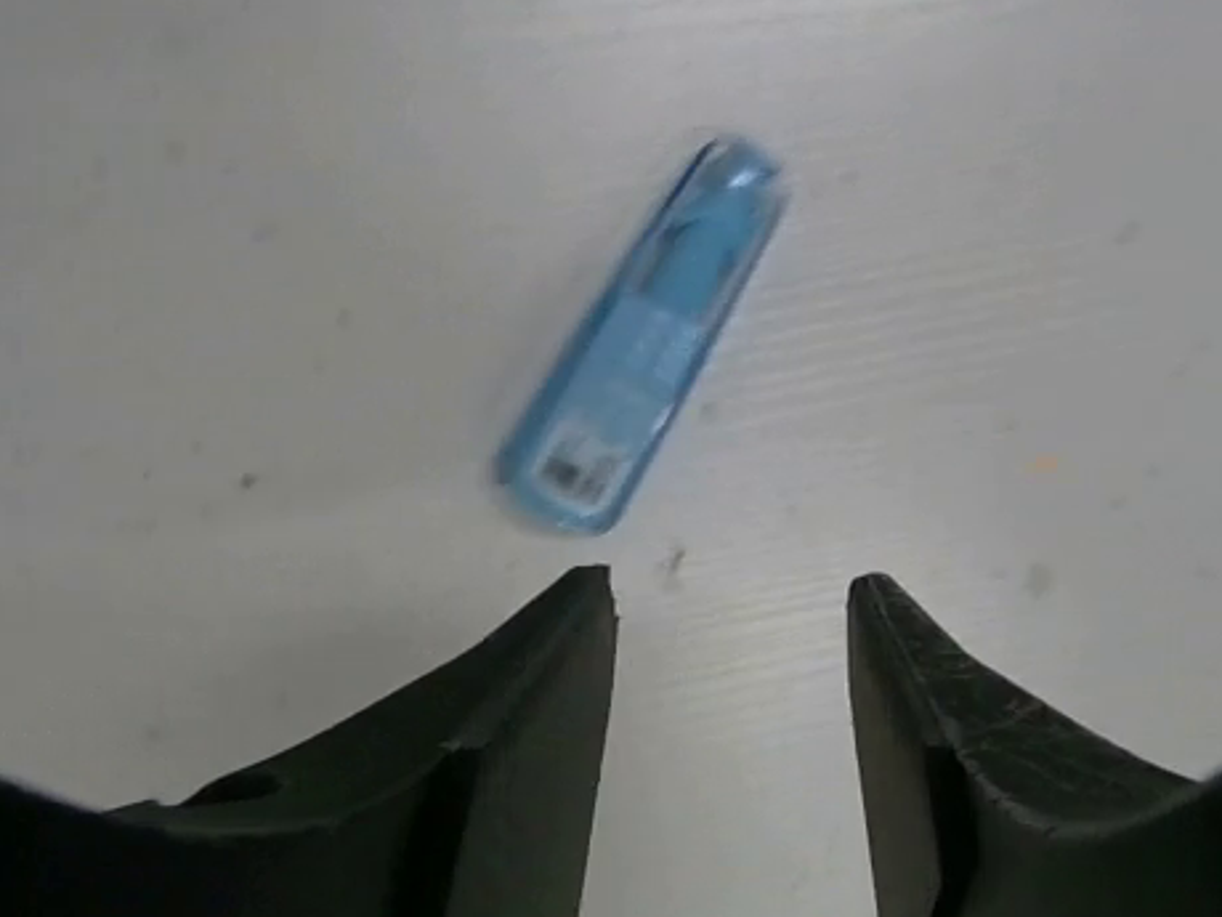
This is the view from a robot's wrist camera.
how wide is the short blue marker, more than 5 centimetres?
no
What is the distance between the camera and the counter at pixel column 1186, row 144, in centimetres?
It's roughly 24 centimetres from the lens.
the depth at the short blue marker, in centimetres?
Its depth is about 21 centimetres.
